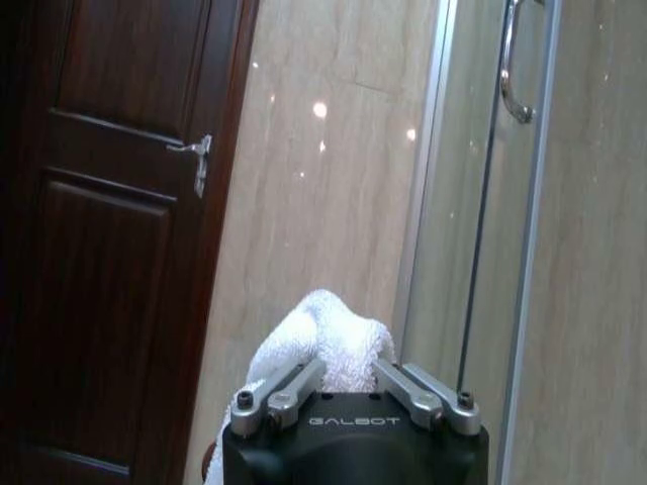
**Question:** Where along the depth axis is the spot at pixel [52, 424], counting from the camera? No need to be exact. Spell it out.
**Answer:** one hundred two centimetres

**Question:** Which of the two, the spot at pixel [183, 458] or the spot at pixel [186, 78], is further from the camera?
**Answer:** the spot at pixel [186, 78]

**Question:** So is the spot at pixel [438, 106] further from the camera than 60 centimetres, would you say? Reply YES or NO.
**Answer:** YES

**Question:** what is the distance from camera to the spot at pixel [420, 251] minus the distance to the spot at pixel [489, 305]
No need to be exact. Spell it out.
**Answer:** forty centimetres

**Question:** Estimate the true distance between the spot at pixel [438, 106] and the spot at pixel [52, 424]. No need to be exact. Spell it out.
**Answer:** one hundred thirty-nine centimetres

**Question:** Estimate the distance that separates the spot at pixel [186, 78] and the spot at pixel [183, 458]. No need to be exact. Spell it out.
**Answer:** eighty-six centimetres

